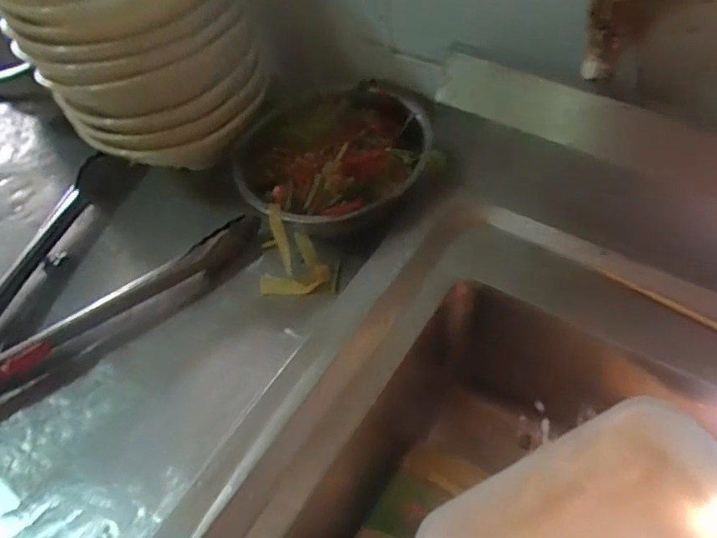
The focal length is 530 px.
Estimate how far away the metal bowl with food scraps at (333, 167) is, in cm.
55.9
